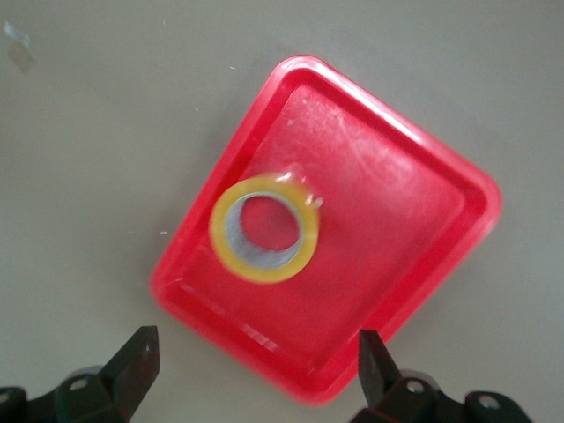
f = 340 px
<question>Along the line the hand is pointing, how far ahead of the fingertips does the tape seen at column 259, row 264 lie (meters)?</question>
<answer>Estimated 0.201 m.</answer>
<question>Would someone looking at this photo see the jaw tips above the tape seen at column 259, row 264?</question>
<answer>No.</answer>
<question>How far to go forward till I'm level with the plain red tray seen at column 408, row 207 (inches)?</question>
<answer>Estimated 8.2 in.</answer>
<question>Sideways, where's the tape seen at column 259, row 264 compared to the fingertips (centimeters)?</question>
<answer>Should be 1.4 cm to the left.</answer>
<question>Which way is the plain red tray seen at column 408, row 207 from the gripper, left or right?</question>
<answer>Right for the plain red tray seen at column 408, row 207.</answer>
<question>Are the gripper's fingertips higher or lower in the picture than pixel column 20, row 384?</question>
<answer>The gripper's fingertips are higher in the picture.</answer>
